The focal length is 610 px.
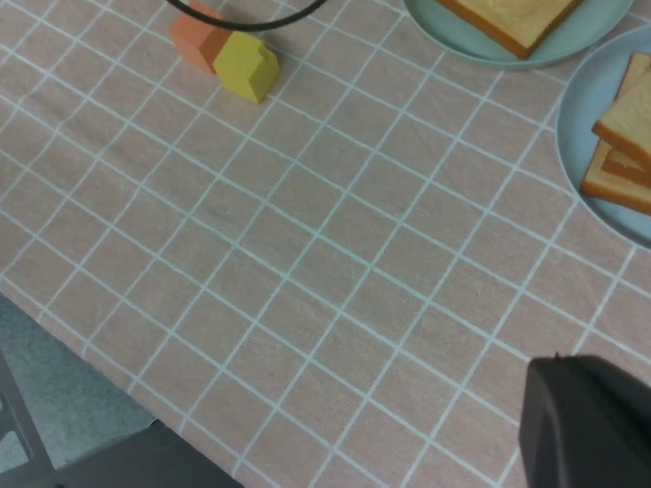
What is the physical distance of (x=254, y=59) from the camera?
470 mm

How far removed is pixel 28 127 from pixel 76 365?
38.39 inches

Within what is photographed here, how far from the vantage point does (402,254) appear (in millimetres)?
438

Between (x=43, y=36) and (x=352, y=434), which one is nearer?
(x=352, y=434)

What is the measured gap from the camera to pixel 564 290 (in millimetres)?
418

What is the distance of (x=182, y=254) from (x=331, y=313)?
0.399 ft

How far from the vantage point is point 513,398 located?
399 mm

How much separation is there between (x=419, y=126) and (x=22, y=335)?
1249 mm

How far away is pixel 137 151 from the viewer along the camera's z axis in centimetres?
49.3

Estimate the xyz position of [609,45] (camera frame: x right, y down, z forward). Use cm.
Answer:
(20.7, -14.5, 45.7)

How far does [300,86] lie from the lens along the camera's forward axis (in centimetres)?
49.5

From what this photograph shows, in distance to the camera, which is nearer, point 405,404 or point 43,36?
point 405,404

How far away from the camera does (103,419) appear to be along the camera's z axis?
51.98 inches

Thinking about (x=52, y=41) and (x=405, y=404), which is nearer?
(x=405, y=404)

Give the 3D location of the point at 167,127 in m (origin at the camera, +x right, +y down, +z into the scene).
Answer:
(-0.128, -0.094, 0.497)

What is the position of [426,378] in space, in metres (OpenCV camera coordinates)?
(0.067, 0.089, 0.408)

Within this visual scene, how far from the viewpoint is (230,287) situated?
1.456ft

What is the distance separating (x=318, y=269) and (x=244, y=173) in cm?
9.8

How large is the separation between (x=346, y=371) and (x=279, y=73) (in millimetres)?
246

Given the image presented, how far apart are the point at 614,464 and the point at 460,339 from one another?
340mm

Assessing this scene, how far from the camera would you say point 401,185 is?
45.6 centimetres
